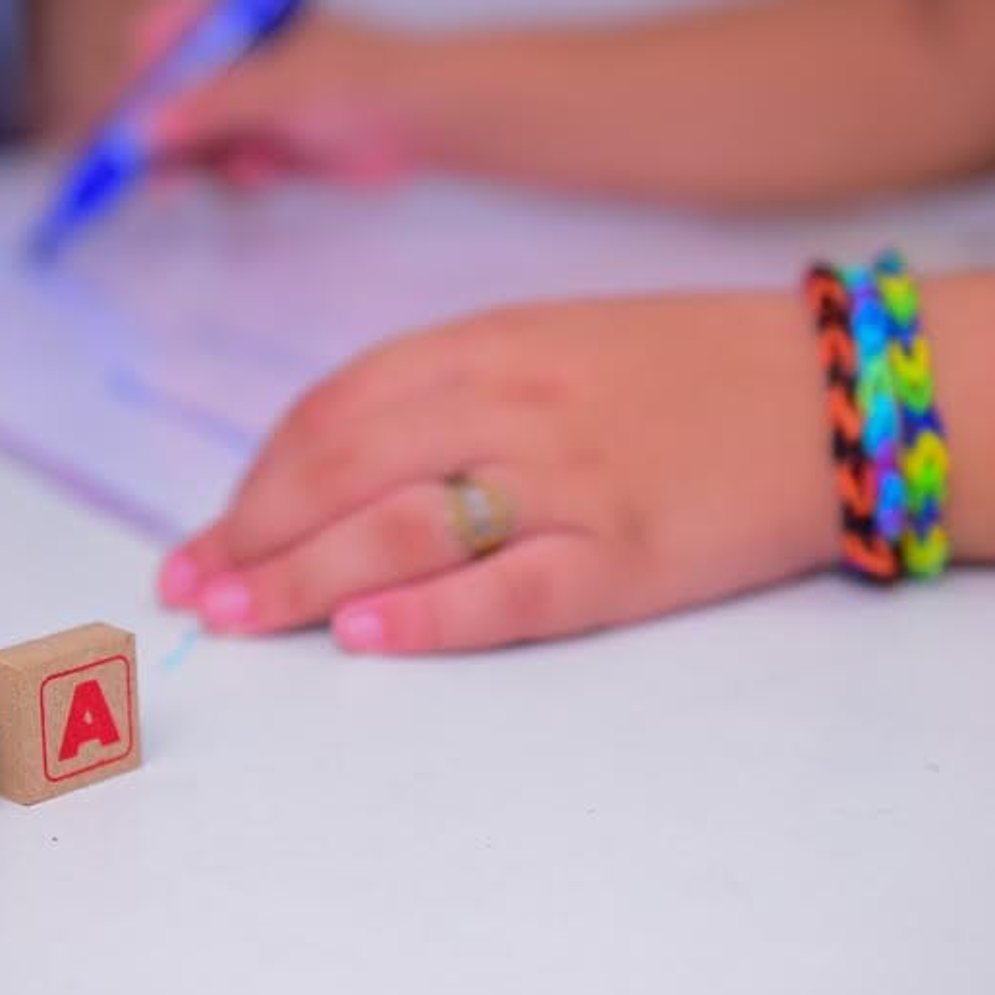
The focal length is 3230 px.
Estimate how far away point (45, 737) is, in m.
0.450
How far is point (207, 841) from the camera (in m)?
0.440
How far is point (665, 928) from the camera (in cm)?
41.6
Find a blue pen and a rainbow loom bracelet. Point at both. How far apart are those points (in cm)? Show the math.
Blue pen: pixel (169, 82), depth ≈ 81.7 cm
Rainbow loom bracelet: pixel (881, 422), depth ≈ 51.8 cm
Gap across the image ≈ 16.7 cm
Depth gap = 81.7 - 51.8 = 29.9 cm
Distance = √(gap across the image² + depth gap²) = √(16.7² + 29.9²) = 34.2 cm
